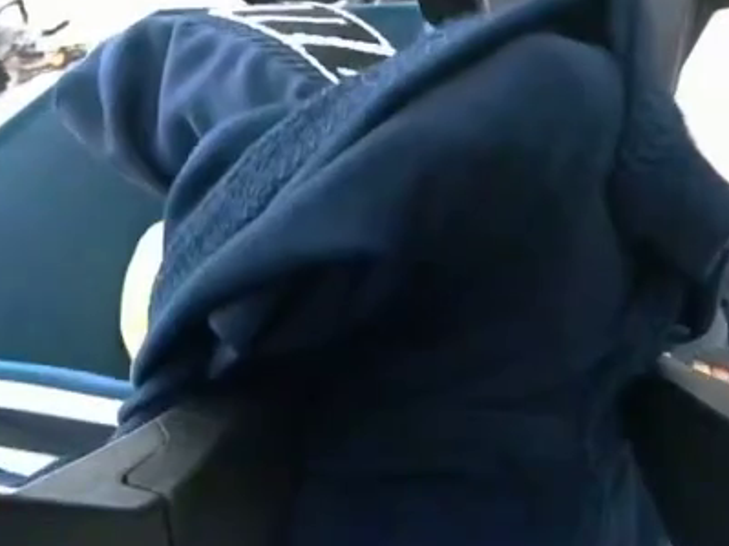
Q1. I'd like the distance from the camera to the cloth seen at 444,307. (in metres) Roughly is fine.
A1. 0.09m

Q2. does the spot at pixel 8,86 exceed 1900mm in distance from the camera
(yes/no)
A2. Yes

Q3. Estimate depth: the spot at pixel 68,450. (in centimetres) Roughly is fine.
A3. 28cm

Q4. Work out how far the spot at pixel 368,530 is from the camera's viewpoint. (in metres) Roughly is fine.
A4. 0.09m

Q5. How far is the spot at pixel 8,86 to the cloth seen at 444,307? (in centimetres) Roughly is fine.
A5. 382cm

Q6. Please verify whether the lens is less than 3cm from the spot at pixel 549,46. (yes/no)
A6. No

